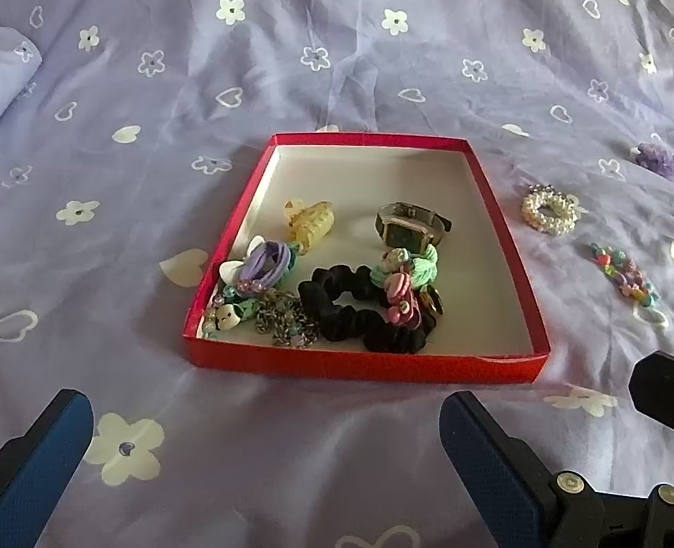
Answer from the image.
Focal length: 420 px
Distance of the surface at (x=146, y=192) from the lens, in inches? 14.4 inches
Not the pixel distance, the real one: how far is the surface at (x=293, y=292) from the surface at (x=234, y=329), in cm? 5.1 centimeters
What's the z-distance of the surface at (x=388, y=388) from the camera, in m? 0.218 meters
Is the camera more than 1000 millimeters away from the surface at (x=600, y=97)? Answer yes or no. no
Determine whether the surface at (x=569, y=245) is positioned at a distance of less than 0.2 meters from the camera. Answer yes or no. no
